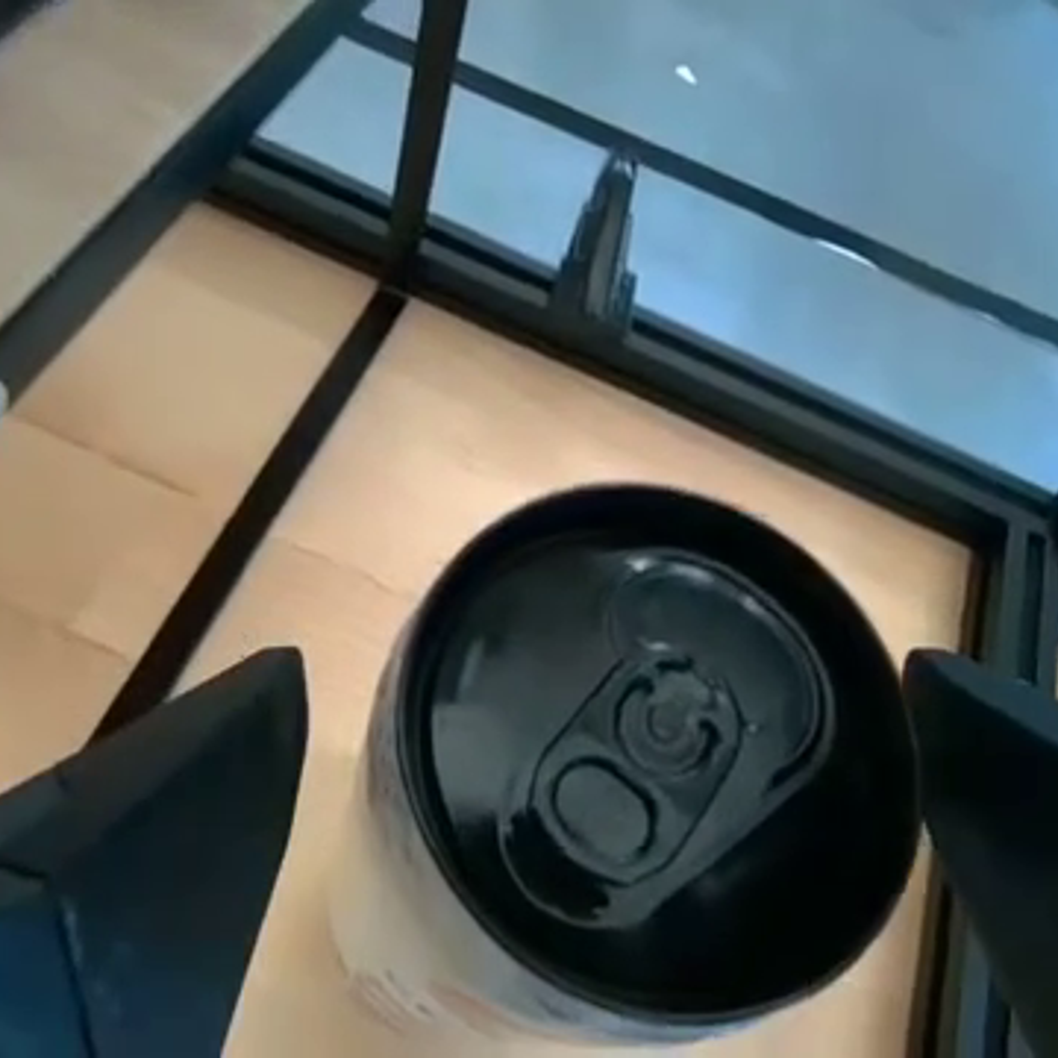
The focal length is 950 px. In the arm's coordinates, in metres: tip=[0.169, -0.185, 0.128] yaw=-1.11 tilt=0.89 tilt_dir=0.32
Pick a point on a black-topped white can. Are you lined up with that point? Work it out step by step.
Black-topped white can: pixel (659, 733)
Going straight down, the gripper lands at: (613, 685)
Offset right in the image ≈ 0.003 m
Offset up in the image ≈ -0.008 m
Image right, in the arm's axes = (cos(yaw), sin(yaw)) = (cos(-1.11), sin(-1.11)) = (0.445, -0.896)
Image up, in the arm's axes = (-sin(yaw), cos(yaw)) = (0.896, 0.445)
Move = offset right × image right + offset up × image up = 0.003 × (0.445, -0.896) + (-0.008) × (0.896, 0.445) = (-0.006, -0.006) m
New position = tip + move = (0.169, -0.185) + (-0.006, -0.006) = (0.163, -0.191) m
Distance to move = √((-0.006)² + (-0.006)²) = 0.008 m
Lined up (within 0.02 m)? 0.008 < 0.02, so yes
